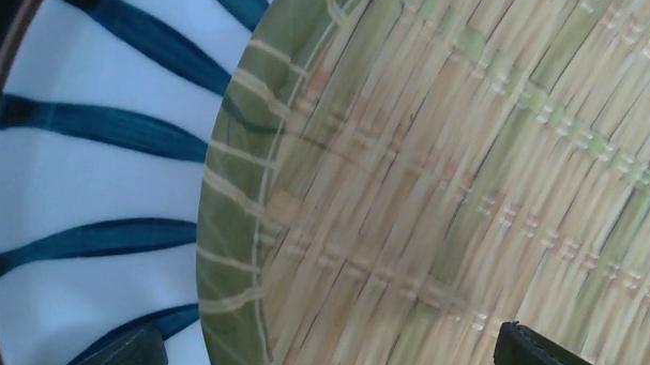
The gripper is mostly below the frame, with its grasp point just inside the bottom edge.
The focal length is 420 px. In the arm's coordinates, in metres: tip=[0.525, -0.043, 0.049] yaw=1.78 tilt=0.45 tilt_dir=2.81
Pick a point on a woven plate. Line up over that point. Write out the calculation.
Woven plate: at (441, 185)
Going straight down, the gripper lands at: (330, 352)
Gap right in the image ≈ 0.027 m
Gap up in the image ≈ 0.037 m
Image right, in the arm's axes = (cos(yaw), sin(yaw)) = (cos(1.78), sin(1.78)) = (-0.208, 0.978)
Image up, in the arm's axes = (-sin(yaw), cos(yaw)) = (-0.978, -0.208)
Move = gap right × image right + gap up × image up = 0.027 × (-0.208, 0.978) + 0.037 × (-0.978, -0.208) = (-0.042, 0.019) m
New position = tip + move = (0.525, -0.043) + (-0.042, 0.019) = (0.483, -0.024) m
Distance to move = √((-0.042)² + 0.019²) = 0.046 m
Lined up to begin with (within 0.02 m)? 0.046 ≥ 0.02, so no
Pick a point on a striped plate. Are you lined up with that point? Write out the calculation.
Striped plate: at (99, 175)
Going straight down, the gripper lands at: (330, 352)
Gap right in the image ≈ -0.048 m
Gap up in the image ≈ 0.041 m
Image right, in the arm's axes = (cos(yaw), sin(yaw)) = (cos(1.78), sin(1.78)) = (-0.208, 0.978)
Image up, in the arm's axes = (-sin(yaw), cos(yaw)) = (-0.978, -0.208)
Move = gap right × image right + gap up × image up = -0.048 × (-0.208, 0.978) + 0.041 × (-0.978, -0.208) = (-0.030, -0.055) m
New position = tip + move = (0.525, -0.043) + (-0.030, -0.055) = (0.495, -0.098) m
Distance to move = √((-0.030)² + (-0.055)²) = 0.063 m
Lined up (within 0.02 m)? 0.063 ≥ 0.02, so no
